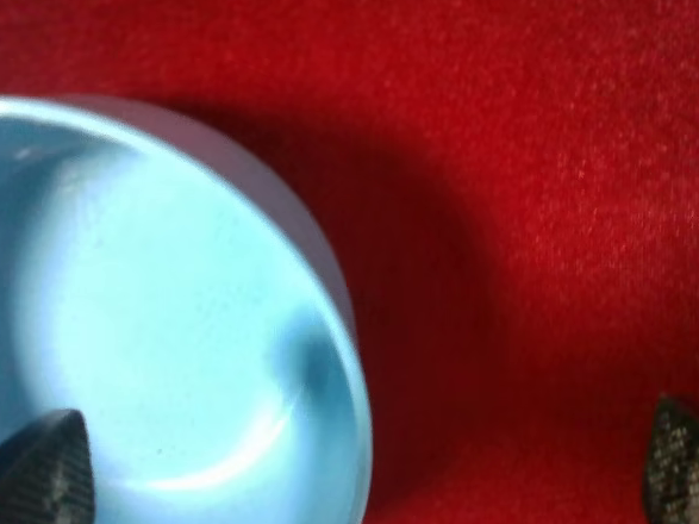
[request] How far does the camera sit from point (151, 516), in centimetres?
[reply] About 18.3 centimetres.
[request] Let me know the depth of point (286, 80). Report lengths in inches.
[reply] About 6.3 inches.
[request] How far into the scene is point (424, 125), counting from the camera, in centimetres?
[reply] About 16.3 centimetres.
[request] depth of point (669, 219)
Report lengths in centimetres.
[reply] About 16.9 centimetres.
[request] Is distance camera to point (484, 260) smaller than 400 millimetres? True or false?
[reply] True.
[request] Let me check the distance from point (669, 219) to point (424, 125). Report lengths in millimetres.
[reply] About 61 millimetres.
